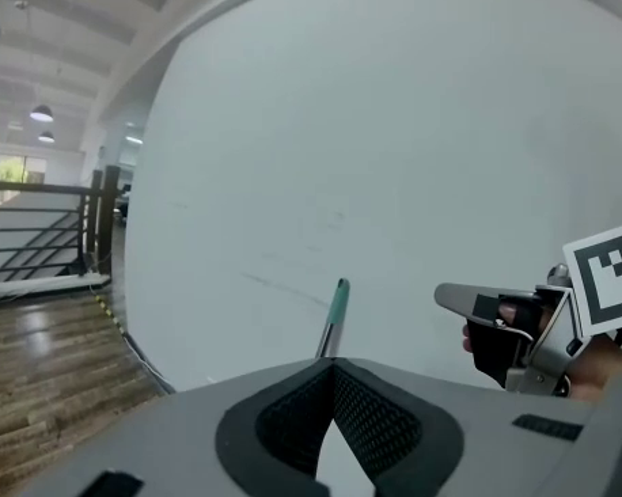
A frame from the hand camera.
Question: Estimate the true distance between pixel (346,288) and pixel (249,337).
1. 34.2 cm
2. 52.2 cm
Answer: 1

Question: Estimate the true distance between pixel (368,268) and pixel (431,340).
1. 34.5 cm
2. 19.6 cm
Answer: 2

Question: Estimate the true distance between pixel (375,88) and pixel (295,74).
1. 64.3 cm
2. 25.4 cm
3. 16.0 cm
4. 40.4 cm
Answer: 2

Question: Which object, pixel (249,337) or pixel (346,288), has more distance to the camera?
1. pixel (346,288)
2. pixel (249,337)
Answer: 2

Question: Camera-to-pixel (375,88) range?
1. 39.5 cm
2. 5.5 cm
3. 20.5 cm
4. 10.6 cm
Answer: 1

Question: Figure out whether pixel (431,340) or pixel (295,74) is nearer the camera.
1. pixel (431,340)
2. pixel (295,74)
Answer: 1

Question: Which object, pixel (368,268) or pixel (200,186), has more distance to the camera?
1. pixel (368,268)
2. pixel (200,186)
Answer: 2

